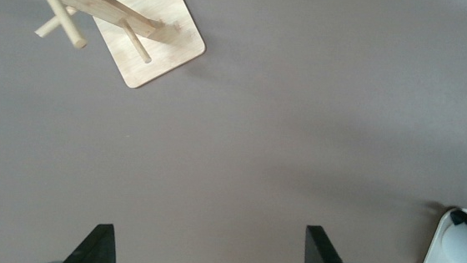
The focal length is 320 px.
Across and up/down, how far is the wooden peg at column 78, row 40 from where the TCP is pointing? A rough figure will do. 112 mm left, 118 mm up.
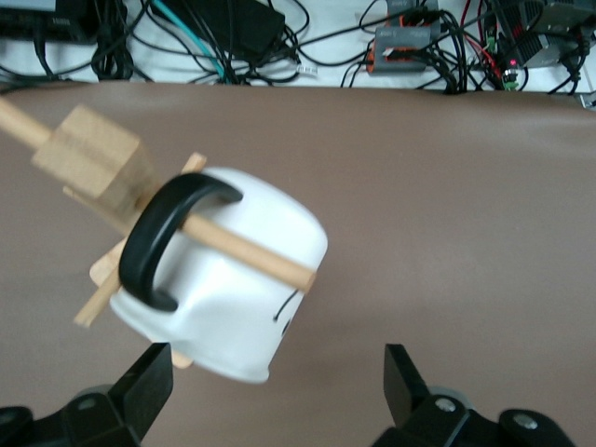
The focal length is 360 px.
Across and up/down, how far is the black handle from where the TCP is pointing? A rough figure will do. 40 mm left, 71 mm up.
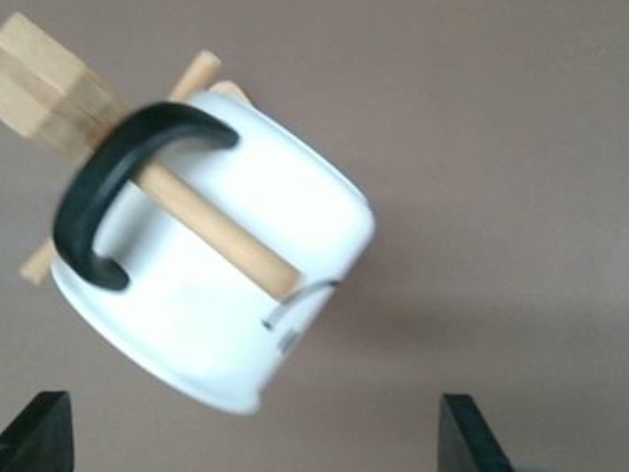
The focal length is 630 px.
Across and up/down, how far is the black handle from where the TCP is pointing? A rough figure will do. 29 mm left, 80 mm up.
